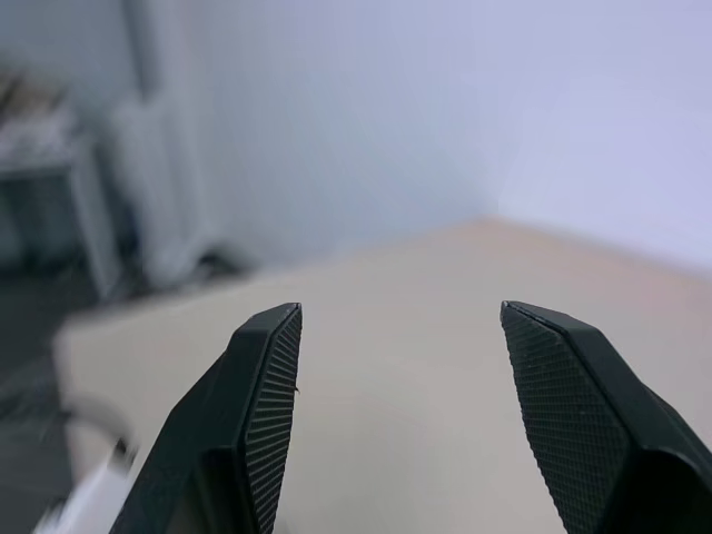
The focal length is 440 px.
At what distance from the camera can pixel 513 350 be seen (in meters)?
0.099

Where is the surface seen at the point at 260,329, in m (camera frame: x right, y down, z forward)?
(-0.016, 0.011, 0.078)

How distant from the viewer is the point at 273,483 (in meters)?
0.073

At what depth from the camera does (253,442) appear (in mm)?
62

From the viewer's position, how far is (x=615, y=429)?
0.061m

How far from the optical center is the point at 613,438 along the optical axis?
62 mm

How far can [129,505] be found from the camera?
0.181 ft

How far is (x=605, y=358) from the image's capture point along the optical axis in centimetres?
7.0

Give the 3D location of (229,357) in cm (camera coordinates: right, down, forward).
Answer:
(-2.0, 1.5, 7.2)

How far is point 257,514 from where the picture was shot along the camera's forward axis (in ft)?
0.212

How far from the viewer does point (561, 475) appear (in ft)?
0.248

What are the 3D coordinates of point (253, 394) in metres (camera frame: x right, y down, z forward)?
(-0.015, 0.019, 0.066)
